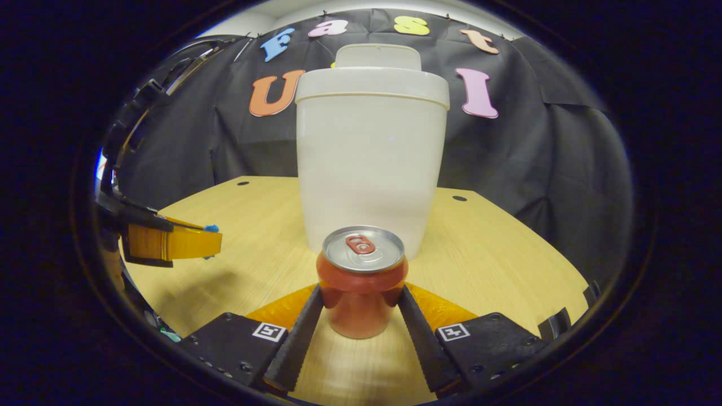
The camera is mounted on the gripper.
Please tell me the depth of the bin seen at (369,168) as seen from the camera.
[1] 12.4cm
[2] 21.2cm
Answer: [2] 21.2cm
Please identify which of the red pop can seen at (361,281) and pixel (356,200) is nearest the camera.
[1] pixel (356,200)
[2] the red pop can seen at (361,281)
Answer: [2] the red pop can seen at (361,281)
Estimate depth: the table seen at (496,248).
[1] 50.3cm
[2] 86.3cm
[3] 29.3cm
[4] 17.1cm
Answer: [3] 29.3cm
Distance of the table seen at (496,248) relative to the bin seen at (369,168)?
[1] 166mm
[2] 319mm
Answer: [2] 319mm
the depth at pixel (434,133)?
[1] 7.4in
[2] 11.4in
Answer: [1] 7.4in
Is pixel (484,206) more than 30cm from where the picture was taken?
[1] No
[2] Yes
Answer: [2] Yes
